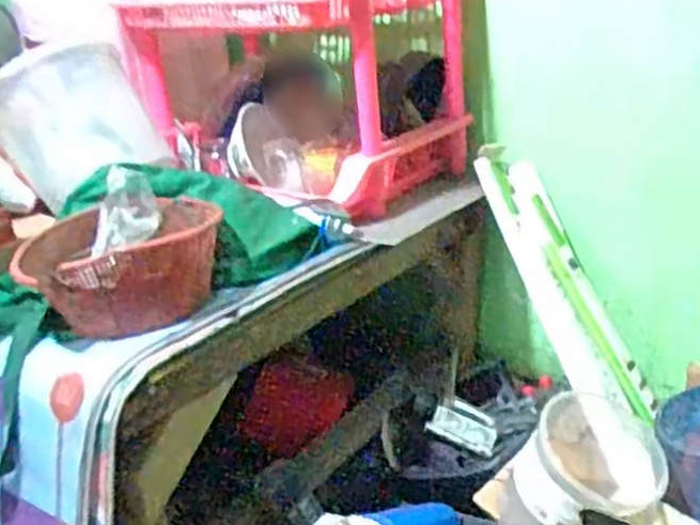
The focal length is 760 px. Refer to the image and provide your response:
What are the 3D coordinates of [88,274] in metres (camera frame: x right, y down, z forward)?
(-0.256, 0.011, 0.769)

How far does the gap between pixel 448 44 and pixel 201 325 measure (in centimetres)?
57.2

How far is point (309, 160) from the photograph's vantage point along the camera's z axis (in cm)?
107.1

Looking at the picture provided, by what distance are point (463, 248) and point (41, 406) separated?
2.288ft

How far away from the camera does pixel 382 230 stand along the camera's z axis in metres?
1.006

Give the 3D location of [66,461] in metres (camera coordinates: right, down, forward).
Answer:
(-0.270, 0.190, 0.752)

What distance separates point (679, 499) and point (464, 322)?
42.9cm

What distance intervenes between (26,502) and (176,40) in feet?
2.222

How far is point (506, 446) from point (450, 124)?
1.596ft

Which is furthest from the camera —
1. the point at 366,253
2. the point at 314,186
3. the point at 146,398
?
the point at 314,186

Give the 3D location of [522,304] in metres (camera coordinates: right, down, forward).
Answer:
(0.294, 0.071, 1.270)

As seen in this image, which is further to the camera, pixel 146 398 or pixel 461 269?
pixel 461 269

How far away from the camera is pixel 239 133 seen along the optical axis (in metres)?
1.088

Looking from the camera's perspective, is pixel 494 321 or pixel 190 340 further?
pixel 494 321

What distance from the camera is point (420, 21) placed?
1.197m

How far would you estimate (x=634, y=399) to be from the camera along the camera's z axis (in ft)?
3.495

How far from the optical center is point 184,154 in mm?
1216

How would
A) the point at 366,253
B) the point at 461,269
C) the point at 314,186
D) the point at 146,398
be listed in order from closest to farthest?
the point at 146,398, the point at 366,253, the point at 314,186, the point at 461,269

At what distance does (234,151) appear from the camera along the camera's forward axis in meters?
1.097

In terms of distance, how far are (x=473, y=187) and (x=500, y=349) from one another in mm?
301

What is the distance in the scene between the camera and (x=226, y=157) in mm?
1140

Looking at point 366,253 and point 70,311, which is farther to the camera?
point 366,253

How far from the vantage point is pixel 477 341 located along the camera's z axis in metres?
1.265
